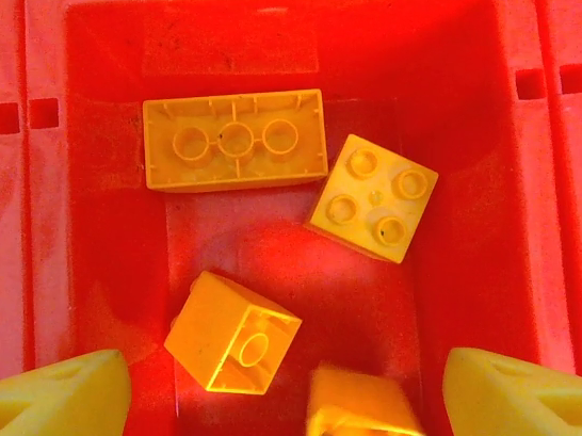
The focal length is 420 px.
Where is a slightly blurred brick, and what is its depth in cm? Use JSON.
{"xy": [362, 424], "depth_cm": 12.0}
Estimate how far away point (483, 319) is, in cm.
11.7
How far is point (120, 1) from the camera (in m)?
0.10
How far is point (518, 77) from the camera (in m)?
0.10
